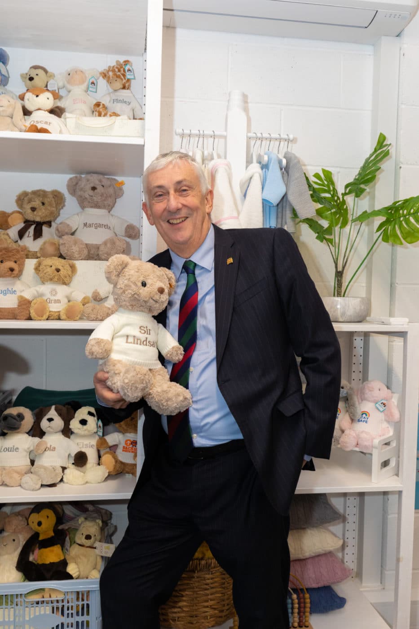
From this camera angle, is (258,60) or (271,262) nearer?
(271,262)

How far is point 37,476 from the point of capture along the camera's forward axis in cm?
155

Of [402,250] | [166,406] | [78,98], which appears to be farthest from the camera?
[402,250]

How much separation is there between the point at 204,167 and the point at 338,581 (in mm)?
1508

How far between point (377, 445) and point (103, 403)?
89 cm

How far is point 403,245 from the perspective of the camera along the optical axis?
6.73ft

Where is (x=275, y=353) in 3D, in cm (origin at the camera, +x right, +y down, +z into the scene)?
(17, 10, 131)

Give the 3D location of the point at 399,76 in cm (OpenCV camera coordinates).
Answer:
(74, -92, 201)

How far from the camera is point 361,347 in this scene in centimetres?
209

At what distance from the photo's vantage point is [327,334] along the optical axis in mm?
1320

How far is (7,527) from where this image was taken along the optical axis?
1.70 m

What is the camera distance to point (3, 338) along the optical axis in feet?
6.21

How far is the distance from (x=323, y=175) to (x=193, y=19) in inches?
29.8

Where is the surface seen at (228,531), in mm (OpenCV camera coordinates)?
(48, 547, 1305)

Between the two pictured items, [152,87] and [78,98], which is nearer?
[152,87]

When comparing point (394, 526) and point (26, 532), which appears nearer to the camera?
point (26, 532)

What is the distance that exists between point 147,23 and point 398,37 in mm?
1025

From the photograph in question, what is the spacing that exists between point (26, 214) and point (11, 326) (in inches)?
19.1

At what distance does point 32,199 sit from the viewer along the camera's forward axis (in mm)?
1775

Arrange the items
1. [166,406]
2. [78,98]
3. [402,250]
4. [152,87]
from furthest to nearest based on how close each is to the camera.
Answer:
[402,250]
[78,98]
[152,87]
[166,406]

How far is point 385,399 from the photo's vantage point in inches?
68.1

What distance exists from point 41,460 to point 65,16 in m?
1.37

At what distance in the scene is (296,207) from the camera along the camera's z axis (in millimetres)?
1710
